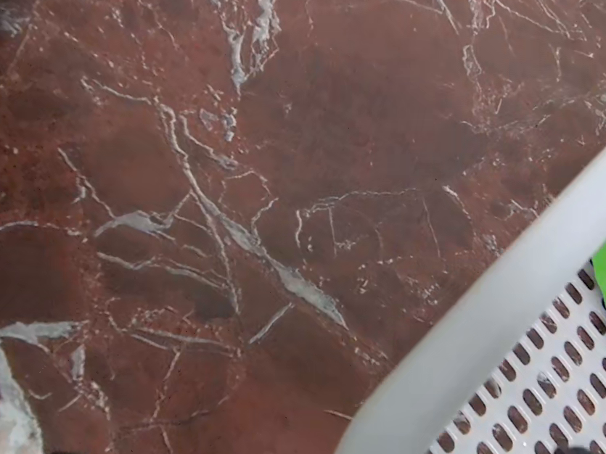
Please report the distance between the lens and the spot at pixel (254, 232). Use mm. 201 millimeters
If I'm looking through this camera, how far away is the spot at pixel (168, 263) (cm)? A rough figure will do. 19 centimeters
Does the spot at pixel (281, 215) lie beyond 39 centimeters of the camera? no
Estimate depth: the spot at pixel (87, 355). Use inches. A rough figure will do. 7 inches
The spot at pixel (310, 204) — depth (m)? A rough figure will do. 0.21 meters
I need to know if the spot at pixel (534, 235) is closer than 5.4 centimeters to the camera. no
